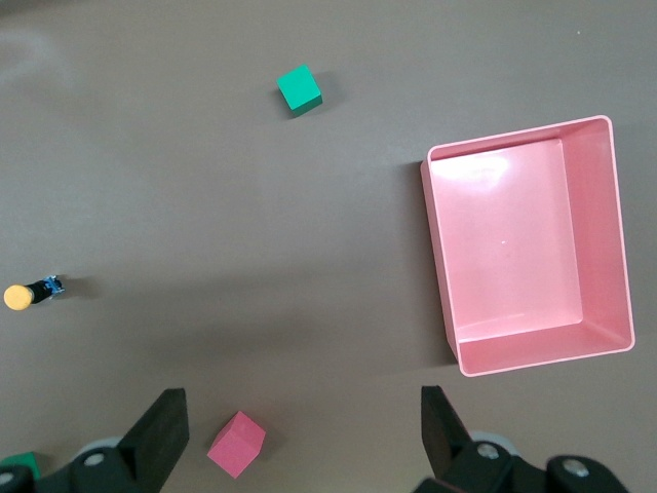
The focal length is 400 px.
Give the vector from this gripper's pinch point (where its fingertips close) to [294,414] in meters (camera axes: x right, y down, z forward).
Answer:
(-0.051, 0.222, 0.506)

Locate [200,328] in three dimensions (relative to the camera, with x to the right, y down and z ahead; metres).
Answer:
(-0.216, 0.133, 0.658)

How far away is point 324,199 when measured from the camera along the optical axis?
630mm

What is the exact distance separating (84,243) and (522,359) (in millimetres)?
705

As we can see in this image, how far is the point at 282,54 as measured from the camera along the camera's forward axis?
0.607 metres

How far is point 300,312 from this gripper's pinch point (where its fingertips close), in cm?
49.1

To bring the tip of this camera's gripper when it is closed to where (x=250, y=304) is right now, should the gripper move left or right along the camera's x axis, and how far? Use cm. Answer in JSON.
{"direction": "left", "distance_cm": 12.0}

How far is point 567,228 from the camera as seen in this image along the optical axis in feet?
2.043

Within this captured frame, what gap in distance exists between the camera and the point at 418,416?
2.177 feet

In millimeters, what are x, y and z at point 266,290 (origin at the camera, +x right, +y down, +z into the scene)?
(-105, 69, 648)

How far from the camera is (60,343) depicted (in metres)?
0.667

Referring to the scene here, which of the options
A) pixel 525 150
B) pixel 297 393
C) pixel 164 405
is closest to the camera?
pixel 164 405

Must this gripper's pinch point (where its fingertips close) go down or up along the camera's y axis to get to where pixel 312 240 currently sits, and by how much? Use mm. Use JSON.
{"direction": "up", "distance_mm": 71}

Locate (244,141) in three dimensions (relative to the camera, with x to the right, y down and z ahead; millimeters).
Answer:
(-135, -168, 623)

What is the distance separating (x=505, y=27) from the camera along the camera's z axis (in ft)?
1.945

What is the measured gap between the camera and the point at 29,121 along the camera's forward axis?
629mm

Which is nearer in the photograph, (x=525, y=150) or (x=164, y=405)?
(x=164, y=405)

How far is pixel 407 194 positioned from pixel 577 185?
25.7 cm

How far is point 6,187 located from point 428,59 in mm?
704

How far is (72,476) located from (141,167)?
0.615 m

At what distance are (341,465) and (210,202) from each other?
49.5cm

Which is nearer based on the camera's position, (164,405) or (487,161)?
(164,405)

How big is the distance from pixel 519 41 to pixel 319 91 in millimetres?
317

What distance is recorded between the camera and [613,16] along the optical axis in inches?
23.08

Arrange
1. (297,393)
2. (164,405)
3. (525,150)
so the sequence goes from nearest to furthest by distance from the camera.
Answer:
(164,405)
(525,150)
(297,393)

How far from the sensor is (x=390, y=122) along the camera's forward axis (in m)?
0.613

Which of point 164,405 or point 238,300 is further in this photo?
point 238,300
